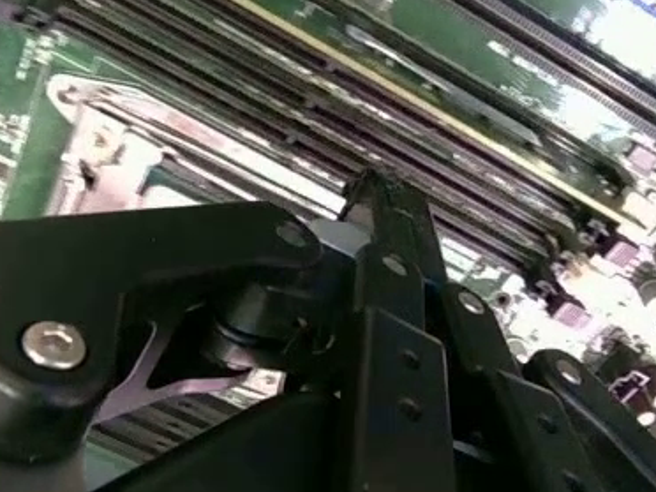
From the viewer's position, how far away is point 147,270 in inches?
3.60

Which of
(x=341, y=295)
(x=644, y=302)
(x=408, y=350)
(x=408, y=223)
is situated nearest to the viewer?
(x=408, y=350)

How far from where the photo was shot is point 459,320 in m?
0.12

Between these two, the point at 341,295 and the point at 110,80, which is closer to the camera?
the point at 341,295

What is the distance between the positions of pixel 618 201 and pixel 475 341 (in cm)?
6.3

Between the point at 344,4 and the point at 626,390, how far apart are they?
12.9 cm

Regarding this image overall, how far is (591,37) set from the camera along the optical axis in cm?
15.6

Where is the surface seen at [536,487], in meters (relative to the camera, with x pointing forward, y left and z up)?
(0.082, -0.025, -0.029)

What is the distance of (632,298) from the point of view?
191mm

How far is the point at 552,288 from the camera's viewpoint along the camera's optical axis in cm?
17.5

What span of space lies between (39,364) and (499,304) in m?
0.15

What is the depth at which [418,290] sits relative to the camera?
0.388 feet

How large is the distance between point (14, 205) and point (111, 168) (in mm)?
37

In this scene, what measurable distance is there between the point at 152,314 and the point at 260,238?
2.2cm

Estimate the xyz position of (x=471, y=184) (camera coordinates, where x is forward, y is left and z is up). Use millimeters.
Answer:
(173, -36, 15)

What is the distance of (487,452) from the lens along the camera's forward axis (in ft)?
0.31

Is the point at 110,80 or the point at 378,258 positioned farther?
the point at 110,80

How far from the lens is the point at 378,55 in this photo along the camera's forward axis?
5.64 inches

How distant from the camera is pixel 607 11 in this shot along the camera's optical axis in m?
0.15

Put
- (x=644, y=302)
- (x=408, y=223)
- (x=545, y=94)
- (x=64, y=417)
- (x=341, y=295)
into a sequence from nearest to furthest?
(x=64, y=417) → (x=341, y=295) → (x=408, y=223) → (x=545, y=94) → (x=644, y=302)

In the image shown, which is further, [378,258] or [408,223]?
[408,223]

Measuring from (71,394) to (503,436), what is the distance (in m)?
0.06

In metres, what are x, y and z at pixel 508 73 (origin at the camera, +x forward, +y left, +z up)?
(0.162, -0.042, 0.040)
